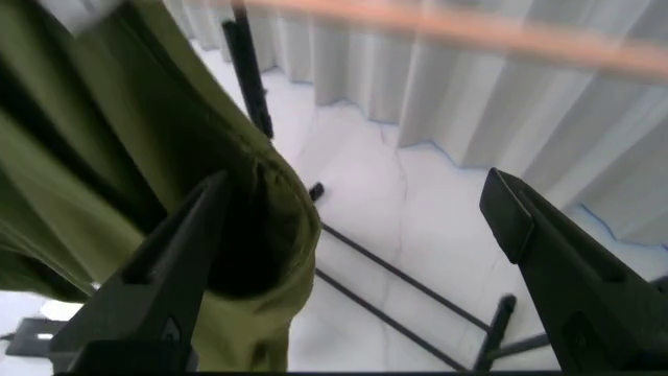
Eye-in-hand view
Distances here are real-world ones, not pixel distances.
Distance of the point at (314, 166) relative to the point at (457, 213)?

Somewhere around 54.4 centimeters.

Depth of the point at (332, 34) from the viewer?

Close to 120.1 centimeters.

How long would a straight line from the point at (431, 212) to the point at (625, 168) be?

Roughly 54.7 centimeters.

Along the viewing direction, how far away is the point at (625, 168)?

Roughly 91.4 centimeters from the viewpoint.

